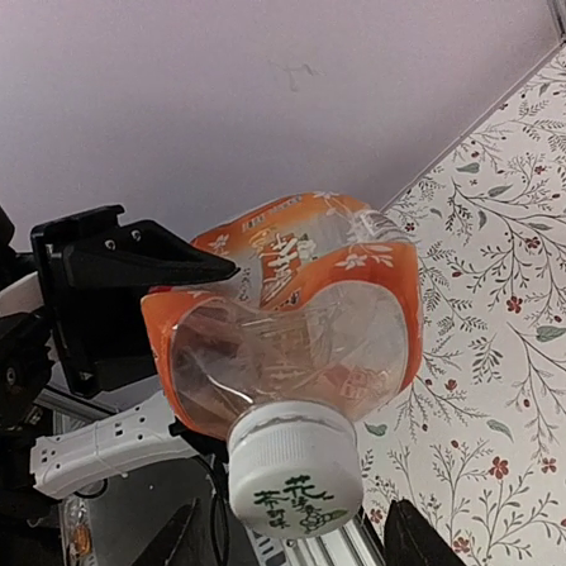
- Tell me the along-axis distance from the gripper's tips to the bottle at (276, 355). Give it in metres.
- 0.040 metres in the pointing direction.
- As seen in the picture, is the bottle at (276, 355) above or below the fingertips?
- The bottle at (276, 355) appears above the fingertips in the picture.
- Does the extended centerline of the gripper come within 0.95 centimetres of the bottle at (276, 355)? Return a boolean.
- False
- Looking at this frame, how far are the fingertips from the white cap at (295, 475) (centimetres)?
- It's 2.3 centimetres.
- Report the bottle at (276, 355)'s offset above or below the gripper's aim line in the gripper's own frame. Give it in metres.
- The gripper should go 0.023 metres up.
